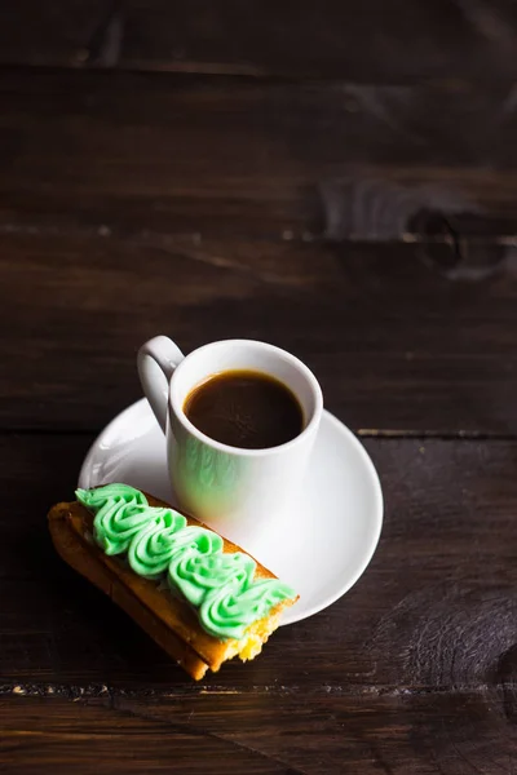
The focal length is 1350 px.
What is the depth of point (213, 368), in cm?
56.1
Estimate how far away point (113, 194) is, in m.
0.743
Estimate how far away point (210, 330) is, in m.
0.676
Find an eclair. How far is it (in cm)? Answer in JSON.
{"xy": [172, 576], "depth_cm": 51.4}
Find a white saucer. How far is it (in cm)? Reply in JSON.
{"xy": [312, 522], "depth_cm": 57.4}
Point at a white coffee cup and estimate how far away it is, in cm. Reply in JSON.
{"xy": [221, 465], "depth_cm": 52.6}
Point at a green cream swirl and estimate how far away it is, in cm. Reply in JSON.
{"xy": [182, 558], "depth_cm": 52.0}
